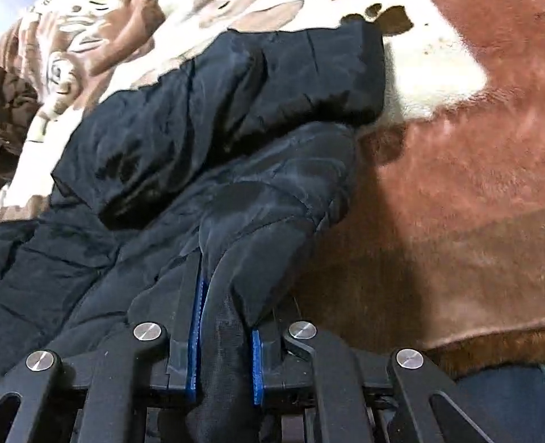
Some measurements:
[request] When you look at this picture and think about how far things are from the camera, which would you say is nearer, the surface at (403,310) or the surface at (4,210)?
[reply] the surface at (403,310)
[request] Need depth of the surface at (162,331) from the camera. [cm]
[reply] 7.8 centimetres
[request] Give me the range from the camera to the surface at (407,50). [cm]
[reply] 35.9 centimetres
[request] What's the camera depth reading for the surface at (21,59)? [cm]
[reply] 84.0 centimetres
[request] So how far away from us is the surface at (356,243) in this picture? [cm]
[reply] 29.4 centimetres
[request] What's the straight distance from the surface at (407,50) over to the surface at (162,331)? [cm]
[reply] 40.7 centimetres
